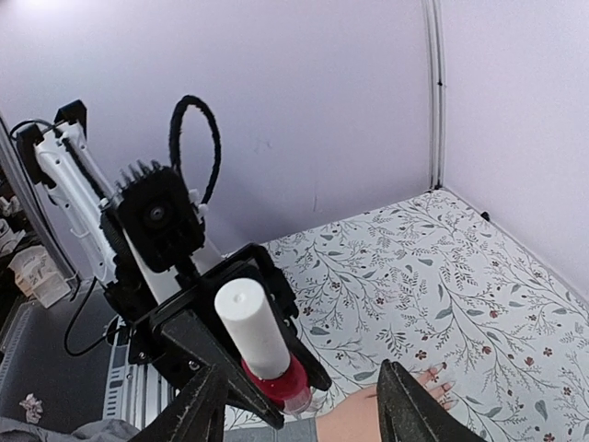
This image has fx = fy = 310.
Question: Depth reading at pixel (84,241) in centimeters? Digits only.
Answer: 38.6

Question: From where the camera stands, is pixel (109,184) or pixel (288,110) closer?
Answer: pixel (109,184)

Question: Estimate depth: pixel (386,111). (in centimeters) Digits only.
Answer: 69.8

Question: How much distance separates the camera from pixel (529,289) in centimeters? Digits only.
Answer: 44.8

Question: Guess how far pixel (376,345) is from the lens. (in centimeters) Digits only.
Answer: 44.4

